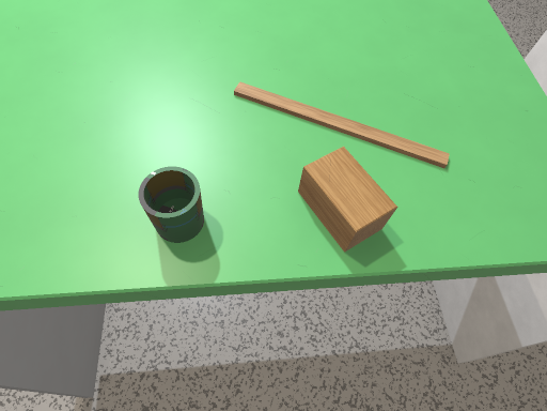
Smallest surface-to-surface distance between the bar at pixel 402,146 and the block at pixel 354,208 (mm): 50 millimeters
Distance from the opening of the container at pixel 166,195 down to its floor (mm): 39 millimeters
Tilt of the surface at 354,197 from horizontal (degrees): 0°
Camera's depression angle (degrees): 60°
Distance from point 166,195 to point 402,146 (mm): 229 millimeters
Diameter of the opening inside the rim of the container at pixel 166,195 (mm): 37 millimeters
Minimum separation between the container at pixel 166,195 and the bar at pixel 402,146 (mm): 133 millimeters
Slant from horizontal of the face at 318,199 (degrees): 90°
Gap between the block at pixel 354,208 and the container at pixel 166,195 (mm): 85 millimeters
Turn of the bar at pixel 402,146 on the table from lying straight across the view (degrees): 22°
